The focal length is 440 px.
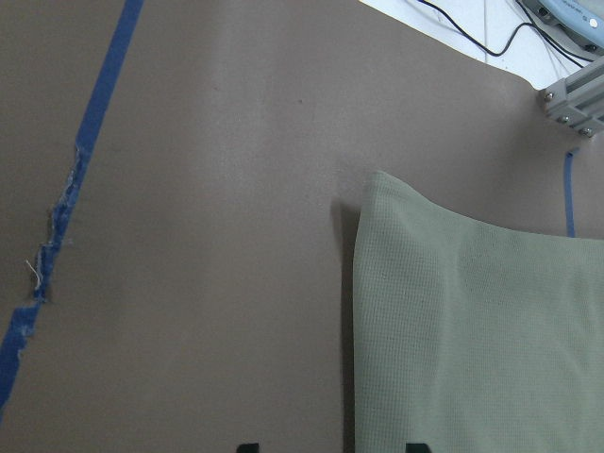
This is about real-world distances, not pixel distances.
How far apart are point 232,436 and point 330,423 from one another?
2.33 inches

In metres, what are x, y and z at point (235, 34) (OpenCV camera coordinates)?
(-0.047, -0.135, 0.305)

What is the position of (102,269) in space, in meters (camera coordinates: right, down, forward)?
(-0.105, 0.021, 0.230)

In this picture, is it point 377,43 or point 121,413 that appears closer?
point 121,413

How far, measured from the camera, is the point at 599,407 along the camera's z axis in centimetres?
35.5

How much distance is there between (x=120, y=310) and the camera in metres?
0.228

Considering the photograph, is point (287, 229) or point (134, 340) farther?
point (287, 229)

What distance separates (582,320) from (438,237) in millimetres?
161

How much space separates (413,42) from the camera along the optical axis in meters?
0.379

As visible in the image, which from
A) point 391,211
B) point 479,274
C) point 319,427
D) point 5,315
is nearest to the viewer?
point 5,315

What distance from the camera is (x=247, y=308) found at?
0.256 metres

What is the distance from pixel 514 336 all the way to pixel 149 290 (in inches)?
10.63

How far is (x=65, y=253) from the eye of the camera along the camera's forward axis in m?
0.224

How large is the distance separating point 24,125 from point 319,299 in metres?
0.193

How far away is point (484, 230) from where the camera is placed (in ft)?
1.158

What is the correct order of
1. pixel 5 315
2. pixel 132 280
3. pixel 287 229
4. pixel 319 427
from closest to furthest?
pixel 5 315
pixel 132 280
pixel 319 427
pixel 287 229

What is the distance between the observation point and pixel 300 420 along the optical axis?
25.2 centimetres

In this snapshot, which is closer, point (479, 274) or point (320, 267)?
point (320, 267)

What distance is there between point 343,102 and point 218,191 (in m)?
0.124

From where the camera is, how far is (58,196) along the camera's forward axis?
23.0cm

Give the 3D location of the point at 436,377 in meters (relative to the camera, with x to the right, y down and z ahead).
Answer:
(0.090, 0.100, 0.296)

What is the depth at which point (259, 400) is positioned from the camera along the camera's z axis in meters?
0.245

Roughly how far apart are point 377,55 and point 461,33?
0.302m
